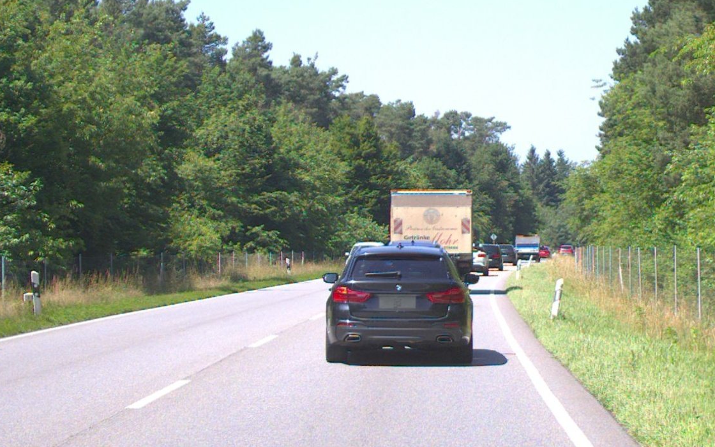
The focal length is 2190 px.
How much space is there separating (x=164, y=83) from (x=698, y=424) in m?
54.8

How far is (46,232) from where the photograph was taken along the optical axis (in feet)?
184

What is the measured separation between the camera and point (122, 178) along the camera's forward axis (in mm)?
66467

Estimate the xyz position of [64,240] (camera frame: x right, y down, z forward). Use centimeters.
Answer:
(-816, 46, 6118)

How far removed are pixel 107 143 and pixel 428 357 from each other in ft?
128

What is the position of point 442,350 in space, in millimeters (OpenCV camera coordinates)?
(1041, 1554, 26803)

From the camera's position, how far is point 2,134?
61.6 meters

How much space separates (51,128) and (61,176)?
154 cm

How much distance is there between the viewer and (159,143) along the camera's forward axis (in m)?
68.5

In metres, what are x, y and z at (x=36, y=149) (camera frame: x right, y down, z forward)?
(-9.18, -2.10, 62.98)

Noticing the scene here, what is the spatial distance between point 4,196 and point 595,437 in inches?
1578

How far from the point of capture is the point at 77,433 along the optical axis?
17.2m

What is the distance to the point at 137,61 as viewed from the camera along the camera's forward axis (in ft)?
235

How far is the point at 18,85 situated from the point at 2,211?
22.6 feet

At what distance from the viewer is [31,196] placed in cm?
5618

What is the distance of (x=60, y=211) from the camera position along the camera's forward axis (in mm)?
56670

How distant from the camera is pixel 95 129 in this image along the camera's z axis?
6675 centimetres
